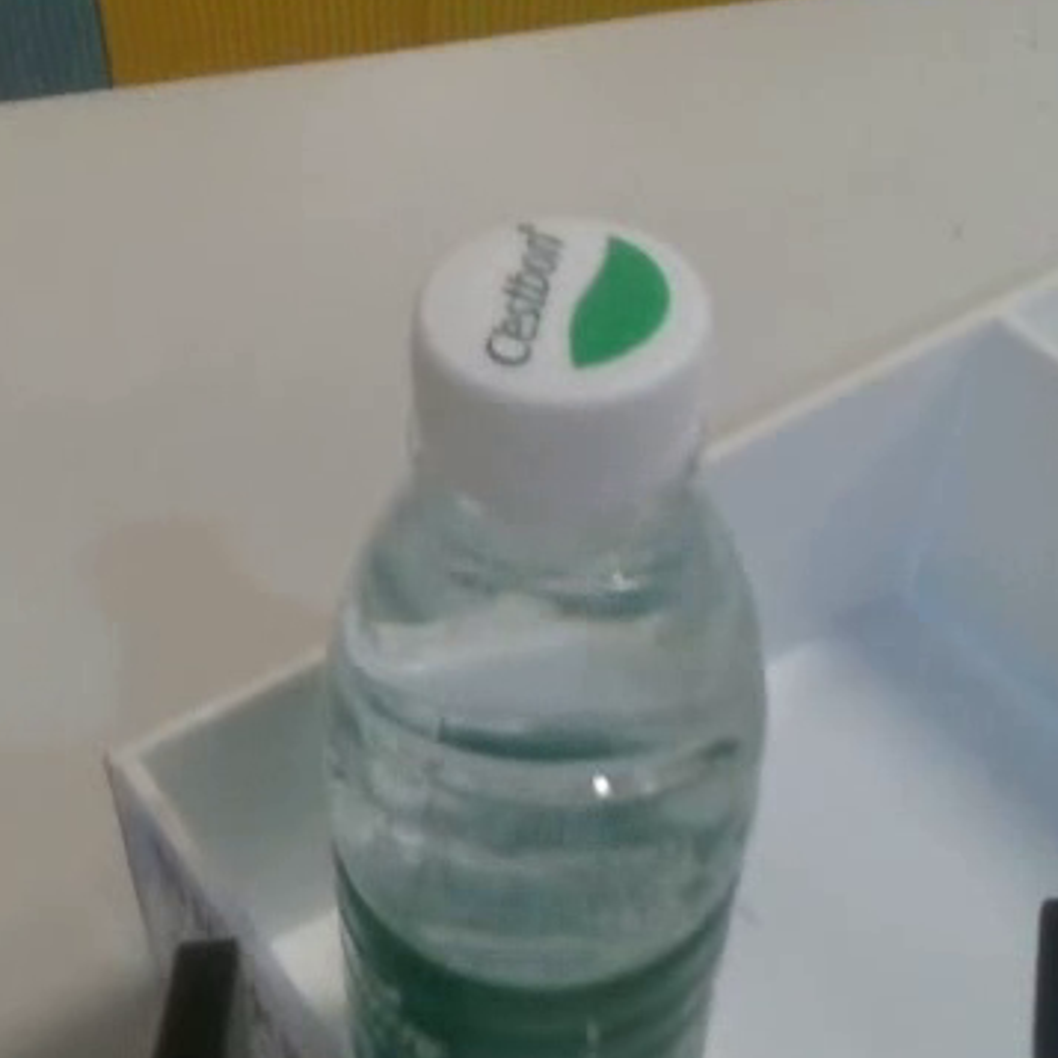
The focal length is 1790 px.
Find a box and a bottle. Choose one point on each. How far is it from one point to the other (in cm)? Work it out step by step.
Box: pixel (997, 534), depth ~ 37.7 cm
Bottle: pixel (549, 656), depth ~ 22.1 cm
Difference in the image plane ~ 11.7 cm
Depth difference = 37.7 - 22.1 = 15.6 cm
Total distance = sqrt(difference in the image plane**2 + depth difference**2) = sqrt(11.7**2 + 15.6**2) = 19.5 cm
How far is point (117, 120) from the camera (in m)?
0.55
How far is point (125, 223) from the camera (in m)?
0.52
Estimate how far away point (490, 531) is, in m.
0.21
